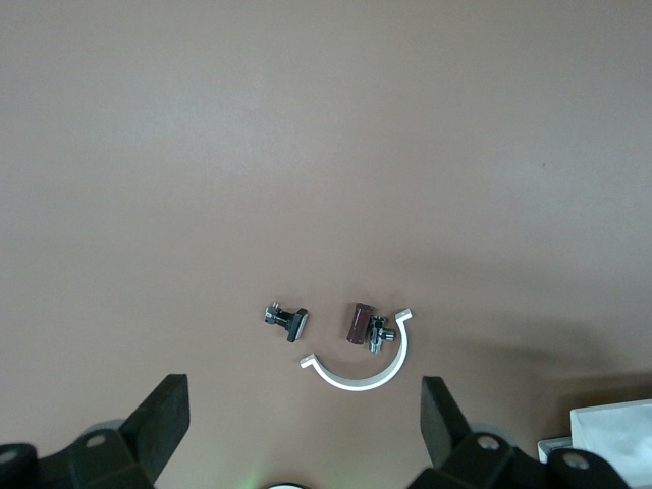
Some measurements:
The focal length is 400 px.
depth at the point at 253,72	60 cm
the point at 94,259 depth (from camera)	66 cm
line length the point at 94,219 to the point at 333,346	45 cm
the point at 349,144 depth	61 cm
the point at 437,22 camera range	58 cm
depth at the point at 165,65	61 cm
